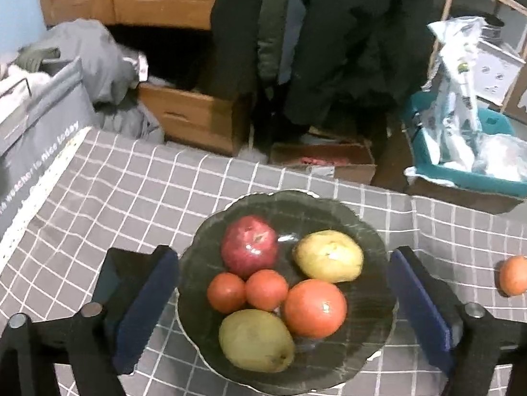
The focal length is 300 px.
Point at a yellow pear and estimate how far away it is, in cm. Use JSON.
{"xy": [329, 256], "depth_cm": 31.0}
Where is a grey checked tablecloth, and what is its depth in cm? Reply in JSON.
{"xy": [197, 189], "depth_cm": 41.4}
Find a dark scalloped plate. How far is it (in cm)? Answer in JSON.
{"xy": [372, 345], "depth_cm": 25.2}
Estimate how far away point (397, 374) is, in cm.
25.1
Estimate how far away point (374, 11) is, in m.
0.47
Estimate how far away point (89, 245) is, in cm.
33.0
